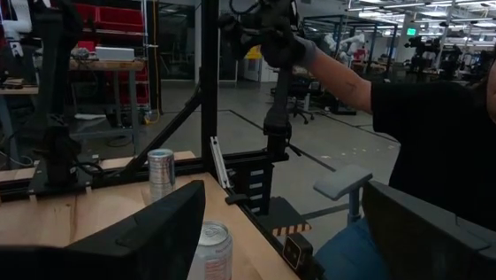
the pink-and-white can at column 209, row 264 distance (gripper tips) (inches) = 11.4
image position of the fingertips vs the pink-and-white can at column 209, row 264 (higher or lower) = higher
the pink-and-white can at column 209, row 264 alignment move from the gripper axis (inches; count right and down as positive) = [-3.1, 8.1]
